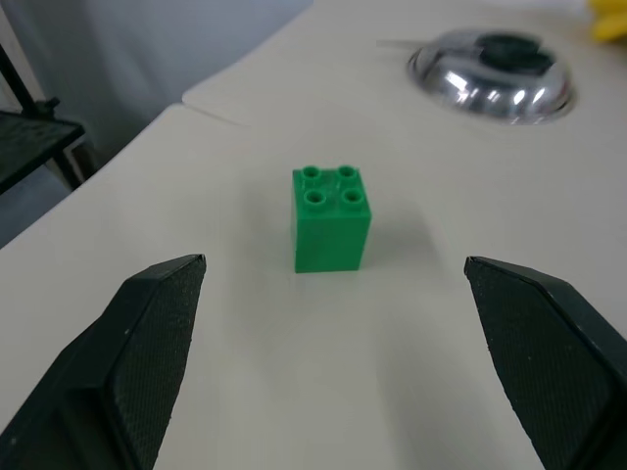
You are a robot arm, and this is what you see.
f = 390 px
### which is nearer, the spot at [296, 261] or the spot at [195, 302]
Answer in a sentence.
The spot at [296, 261] and the spot at [195, 302] differ in depth, and the closer of them is the spot at [195, 302].

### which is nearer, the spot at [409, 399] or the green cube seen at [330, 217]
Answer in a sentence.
The spot at [409, 399] and the green cube seen at [330, 217] differ in depth, and the closer of them is the spot at [409, 399].

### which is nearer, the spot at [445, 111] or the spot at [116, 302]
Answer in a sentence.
The spot at [445, 111] and the spot at [116, 302] differ in depth, and the closer of them is the spot at [116, 302].

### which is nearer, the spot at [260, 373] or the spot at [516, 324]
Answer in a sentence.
The spot at [260, 373] and the spot at [516, 324] differ in depth, and the closer of them is the spot at [516, 324].

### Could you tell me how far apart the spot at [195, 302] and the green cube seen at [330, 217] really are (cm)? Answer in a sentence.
The 3D distance between the spot at [195, 302] and the green cube seen at [330, 217] comes to 7.9 cm.

